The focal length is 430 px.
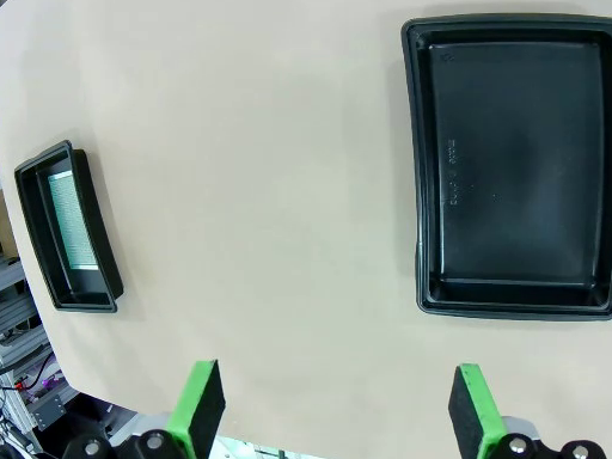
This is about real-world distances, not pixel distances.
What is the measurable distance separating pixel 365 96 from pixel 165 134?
18.5cm

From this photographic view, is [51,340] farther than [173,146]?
Yes

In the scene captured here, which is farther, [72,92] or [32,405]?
[32,405]

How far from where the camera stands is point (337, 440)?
0.390 m

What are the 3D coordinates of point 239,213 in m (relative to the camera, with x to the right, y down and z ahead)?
(-0.056, -0.014, 0.355)

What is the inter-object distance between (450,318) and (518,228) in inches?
3.42

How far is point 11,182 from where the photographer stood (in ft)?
1.657

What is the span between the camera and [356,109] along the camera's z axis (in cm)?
29.0

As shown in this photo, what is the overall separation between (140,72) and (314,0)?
7.01 inches

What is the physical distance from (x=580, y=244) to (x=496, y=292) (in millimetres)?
68

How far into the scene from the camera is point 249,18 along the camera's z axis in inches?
11.86

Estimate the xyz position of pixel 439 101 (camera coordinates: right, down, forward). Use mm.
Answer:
(86, -85, 262)

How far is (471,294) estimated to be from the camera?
27.2 cm

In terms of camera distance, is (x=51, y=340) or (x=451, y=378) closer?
(x=451, y=378)

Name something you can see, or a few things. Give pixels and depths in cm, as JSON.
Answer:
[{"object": "tray", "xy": [520, 166], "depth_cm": 25.2}]

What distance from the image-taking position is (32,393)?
1479 millimetres

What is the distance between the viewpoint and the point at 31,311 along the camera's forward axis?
1786 millimetres

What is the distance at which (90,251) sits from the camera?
0.459m
